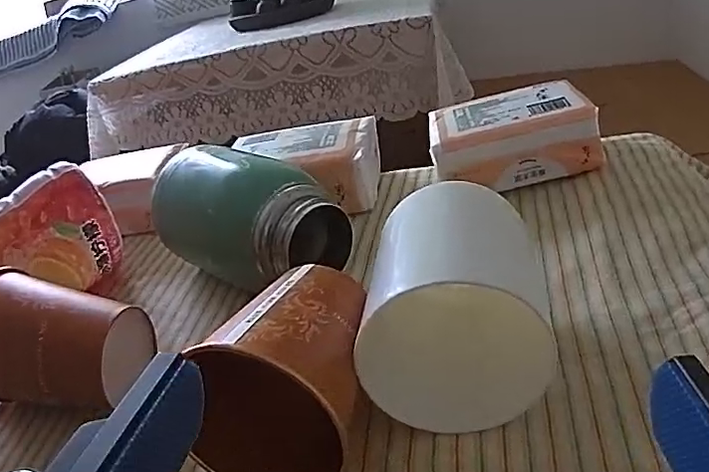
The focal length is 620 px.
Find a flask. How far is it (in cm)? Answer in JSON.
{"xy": [243, 212], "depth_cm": 31.2}
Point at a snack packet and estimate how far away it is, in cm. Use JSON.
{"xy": [49, 242], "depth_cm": 32.8}
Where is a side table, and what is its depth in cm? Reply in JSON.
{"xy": [273, 83], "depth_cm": 110.7}
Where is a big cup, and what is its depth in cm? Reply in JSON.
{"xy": [456, 312], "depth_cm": 21.1}
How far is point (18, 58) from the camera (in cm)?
177.1
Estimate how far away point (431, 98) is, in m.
1.117
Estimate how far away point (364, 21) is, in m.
1.094
